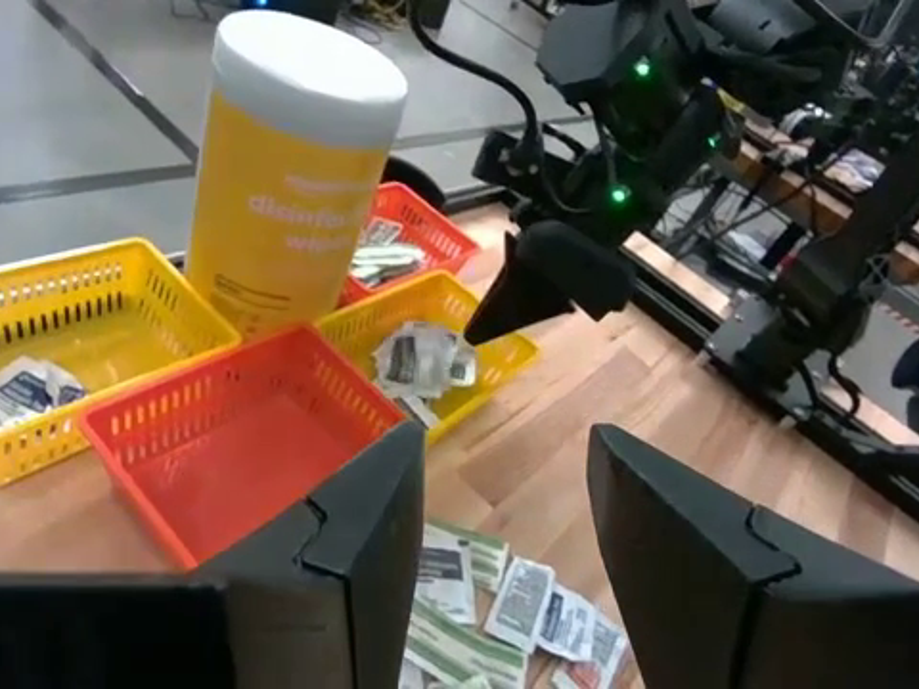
Tell me the along-axis distance from the gripper's tips to the orange basket at (221,441). Tell me briefly. -> Roughly 0.246 meters.
How far left/right must the TCP travel to sit in line with the yellow basket at (96,309)? Reply in plain English. -> 0.246 meters left to line up with the yellow basket at (96,309).
remaining gripper advance to the yellow basket at (96,309)? Tell me briefly. -> 0.299 meters or so.
